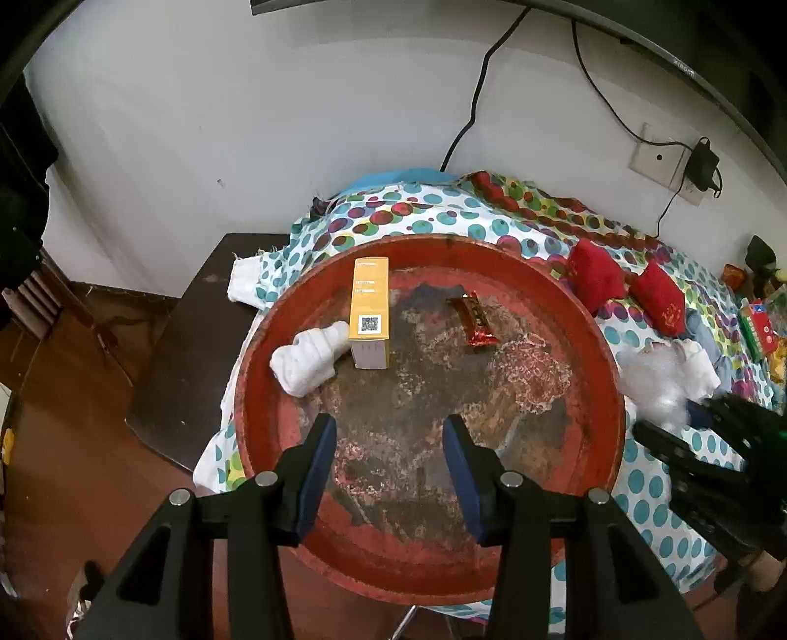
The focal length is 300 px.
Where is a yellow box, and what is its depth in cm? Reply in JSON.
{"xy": [370, 301], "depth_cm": 23.9}
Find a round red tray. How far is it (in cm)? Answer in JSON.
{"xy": [256, 345], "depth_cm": 23.7}
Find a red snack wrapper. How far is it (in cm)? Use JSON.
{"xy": [475, 320], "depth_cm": 26.5}
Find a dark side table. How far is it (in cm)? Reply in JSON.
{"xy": [197, 345], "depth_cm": 45.4}
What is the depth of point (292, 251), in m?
0.443
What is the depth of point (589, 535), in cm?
5.1
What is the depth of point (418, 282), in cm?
31.3
